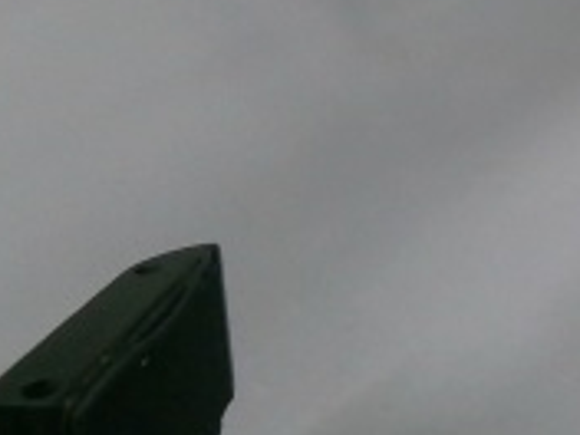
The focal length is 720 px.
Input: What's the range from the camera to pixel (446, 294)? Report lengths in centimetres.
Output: Roughly 14.9 cm.
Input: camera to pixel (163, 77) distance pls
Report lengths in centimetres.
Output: Roughly 20.0 cm.
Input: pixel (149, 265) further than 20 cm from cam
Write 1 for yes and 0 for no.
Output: 0
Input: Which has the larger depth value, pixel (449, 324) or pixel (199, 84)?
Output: Pixel (199, 84).
